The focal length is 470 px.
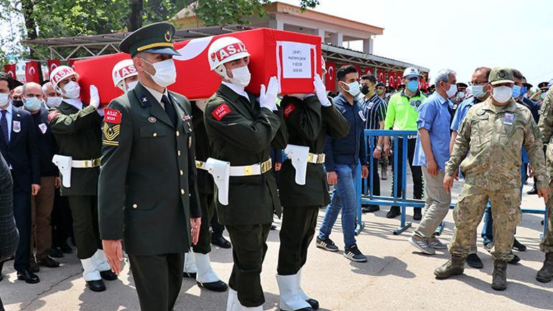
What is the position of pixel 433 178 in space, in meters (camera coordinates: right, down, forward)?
(1.78, 0.26, 5.32)

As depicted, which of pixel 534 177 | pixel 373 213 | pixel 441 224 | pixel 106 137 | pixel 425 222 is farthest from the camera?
pixel 373 213

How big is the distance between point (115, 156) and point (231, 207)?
946mm

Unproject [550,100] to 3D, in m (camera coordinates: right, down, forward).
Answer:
(2.77, -0.55, 4.73)

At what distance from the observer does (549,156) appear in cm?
467

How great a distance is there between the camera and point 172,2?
64.4ft

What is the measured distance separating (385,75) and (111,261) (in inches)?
794

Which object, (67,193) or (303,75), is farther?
(67,193)

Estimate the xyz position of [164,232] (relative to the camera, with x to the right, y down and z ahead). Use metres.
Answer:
(-0.64, 0.44, 2.69)

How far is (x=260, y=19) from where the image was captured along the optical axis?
20188 millimetres

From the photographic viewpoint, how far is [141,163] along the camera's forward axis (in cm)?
265

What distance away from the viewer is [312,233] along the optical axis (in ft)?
12.8

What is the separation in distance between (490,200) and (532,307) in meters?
0.99

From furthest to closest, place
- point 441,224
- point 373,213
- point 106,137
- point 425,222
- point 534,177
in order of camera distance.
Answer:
point 373,213
point 441,224
point 425,222
point 534,177
point 106,137

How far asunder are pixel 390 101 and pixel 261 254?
522 cm

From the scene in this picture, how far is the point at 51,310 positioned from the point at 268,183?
233cm

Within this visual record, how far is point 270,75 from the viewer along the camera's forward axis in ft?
11.0

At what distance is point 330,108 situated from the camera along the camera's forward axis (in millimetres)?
3926

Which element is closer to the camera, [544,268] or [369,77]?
[544,268]

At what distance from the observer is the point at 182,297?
4254 mm

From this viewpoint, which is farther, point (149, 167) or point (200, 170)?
point (200, 170)

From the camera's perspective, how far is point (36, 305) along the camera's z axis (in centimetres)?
418

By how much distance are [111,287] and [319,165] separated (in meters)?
2.38
